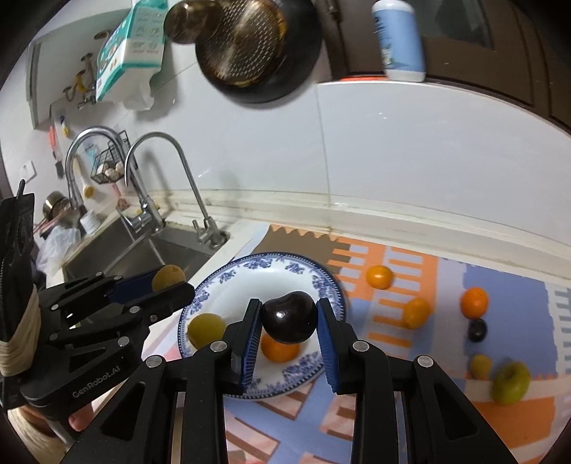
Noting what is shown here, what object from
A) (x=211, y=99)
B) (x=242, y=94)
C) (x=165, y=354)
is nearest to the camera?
(x=165, y=354)

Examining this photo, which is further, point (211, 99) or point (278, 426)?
point (211, 99)

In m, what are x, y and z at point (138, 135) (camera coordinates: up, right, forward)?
(0.337, -0.460, 0.490)

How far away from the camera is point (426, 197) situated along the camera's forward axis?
27.5 centimetres

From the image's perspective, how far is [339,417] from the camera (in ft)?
0.510

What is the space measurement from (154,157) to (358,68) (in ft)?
1.883

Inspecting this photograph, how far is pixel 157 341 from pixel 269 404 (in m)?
0.187

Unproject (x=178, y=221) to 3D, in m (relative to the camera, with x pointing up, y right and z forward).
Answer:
(0.066, -0.301, 0.544)

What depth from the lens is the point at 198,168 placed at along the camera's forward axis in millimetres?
466

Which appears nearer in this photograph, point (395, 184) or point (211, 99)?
point (395, 184)

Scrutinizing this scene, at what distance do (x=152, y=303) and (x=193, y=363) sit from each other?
0.252 ft

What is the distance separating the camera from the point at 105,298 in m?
0.122

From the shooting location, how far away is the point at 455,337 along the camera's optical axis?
0.183 m

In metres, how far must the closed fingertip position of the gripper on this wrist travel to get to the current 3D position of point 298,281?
0.166

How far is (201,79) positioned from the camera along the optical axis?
0.303m

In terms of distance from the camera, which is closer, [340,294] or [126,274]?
[340,294]

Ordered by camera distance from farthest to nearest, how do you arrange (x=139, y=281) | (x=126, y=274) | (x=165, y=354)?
(x=126, y=274), (x=165, y=354), (x=139, y=281)

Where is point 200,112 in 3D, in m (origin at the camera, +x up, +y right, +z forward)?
(0.267, -0.178, 0.358)

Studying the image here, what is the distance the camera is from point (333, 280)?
0.898 feet

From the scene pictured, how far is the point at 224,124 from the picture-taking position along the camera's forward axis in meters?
0.355

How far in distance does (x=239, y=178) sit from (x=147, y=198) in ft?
0.981

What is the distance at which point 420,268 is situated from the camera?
0.892ft

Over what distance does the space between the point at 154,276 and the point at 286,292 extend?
0.577 ft

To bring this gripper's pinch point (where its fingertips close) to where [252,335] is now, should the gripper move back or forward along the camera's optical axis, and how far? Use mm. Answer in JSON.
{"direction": "back", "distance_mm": 44}

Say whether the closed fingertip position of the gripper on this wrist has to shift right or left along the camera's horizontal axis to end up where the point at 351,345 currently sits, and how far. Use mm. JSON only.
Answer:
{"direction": "right", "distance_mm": 23}

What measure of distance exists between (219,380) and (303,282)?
0.763ft

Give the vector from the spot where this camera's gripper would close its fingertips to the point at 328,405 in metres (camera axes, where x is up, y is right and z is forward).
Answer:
(-0.117, 0.037, 0.038)
